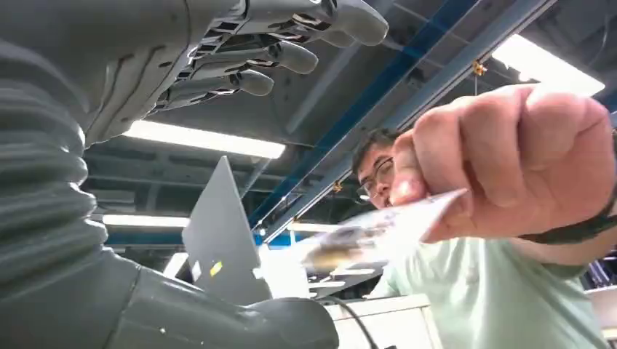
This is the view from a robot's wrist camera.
1. Which object has the greater depth, the spot at x=380, y=335 or the spot at x=465, y=243?
A. the spot at x=465, y=243
B. the spot at x=380, y=335
A. the spot at x=465, y=243
2. Estimate how far from the lens the spot at x=100, y=194 is.
A. 12615 mm
B. 6313 mm
C. 25210 mm
D. 3159 mm
D. 3159 mm
3. How far does the camera sit from the spot at x=412, y=322?
A. 266 mm
B. 402 mm
B. 402 mm
4. How far apart are the spot at x=465, y=243 and the spot at x=380, y=335 in real space, point to point?
A. 699 mm
B. 372 mm
C. 198 mm
B. 372 mm
5. What's the spatial distance between the spot at x=100, y=194 and the spot at x=412, y=322?
A. 3596 mm
B. 7571 mm
C. 15938 mm
D. 33551 mm
A. 3596 mm
